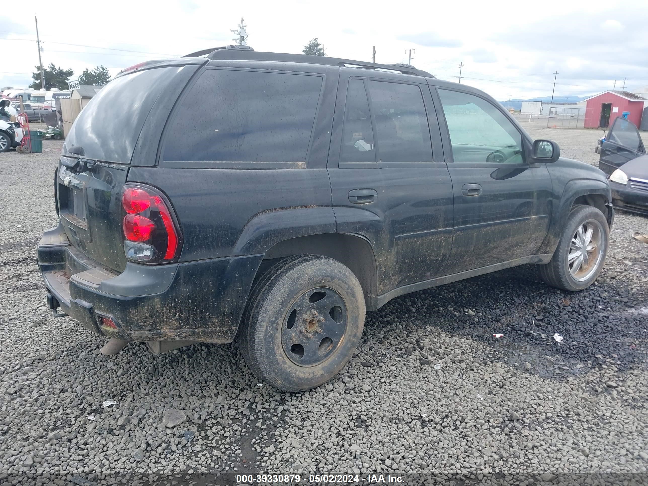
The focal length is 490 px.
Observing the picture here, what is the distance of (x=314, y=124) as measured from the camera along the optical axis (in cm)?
302

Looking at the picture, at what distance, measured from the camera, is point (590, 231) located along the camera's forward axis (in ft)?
15.8

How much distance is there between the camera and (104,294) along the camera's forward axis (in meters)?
2.52

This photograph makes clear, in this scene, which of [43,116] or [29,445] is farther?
[43,116]

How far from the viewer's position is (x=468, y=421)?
280 centimetres

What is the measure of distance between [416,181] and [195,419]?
206cm

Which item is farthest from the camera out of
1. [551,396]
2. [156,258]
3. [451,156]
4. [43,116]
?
[43,116]

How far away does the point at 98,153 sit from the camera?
278 centimetres

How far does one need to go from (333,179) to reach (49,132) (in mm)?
25456

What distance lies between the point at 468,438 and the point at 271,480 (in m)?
1.08

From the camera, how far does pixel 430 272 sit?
3.64 m

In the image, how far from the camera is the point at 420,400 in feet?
9.86

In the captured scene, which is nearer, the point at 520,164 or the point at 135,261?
the point at 135,261

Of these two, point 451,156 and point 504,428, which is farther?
point 451,156

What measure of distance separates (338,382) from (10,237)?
5.61 meters

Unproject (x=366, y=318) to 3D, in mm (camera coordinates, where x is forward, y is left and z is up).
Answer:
(4199, -361, -639)

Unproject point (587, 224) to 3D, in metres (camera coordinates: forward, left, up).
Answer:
(4.79, -2.56, 0.18)

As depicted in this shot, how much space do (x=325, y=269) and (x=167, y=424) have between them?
1254 millimetres

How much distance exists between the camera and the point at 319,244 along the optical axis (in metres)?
3.21

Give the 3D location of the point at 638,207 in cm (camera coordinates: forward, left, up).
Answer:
(841, -536, 60)

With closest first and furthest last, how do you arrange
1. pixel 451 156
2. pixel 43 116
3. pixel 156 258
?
pixel 156 258
pixel 451 156
pixel 43 116

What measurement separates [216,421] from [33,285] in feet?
10.1

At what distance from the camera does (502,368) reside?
11.1 feet
